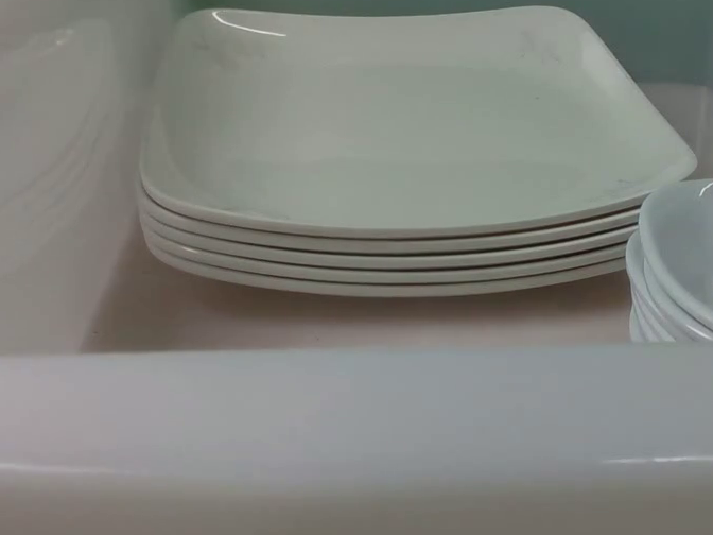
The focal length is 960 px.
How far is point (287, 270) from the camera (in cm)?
33.8
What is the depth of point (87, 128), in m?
0.36
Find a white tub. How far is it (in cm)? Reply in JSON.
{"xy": [492, 482], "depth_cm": 11.0}
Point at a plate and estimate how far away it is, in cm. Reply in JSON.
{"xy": [454, 123], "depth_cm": 46.5}
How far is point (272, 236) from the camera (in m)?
0.33
